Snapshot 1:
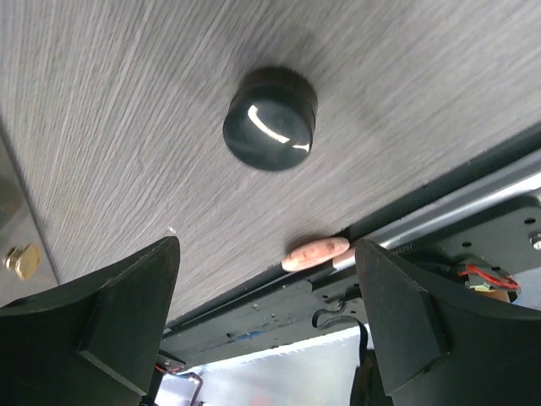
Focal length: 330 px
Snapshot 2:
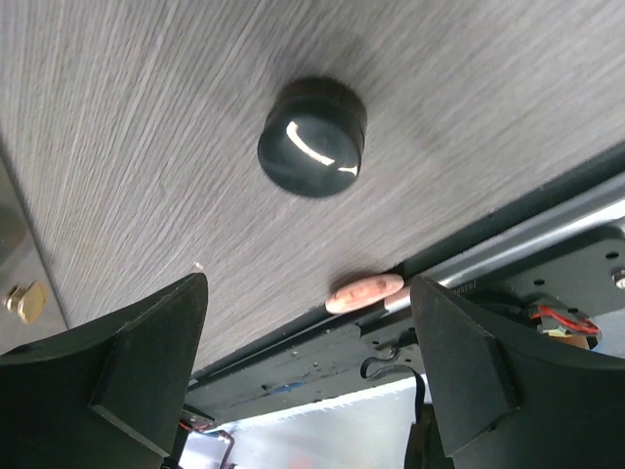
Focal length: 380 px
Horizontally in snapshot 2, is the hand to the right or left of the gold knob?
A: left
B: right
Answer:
B
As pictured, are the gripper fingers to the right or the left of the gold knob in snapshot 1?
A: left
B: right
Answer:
B
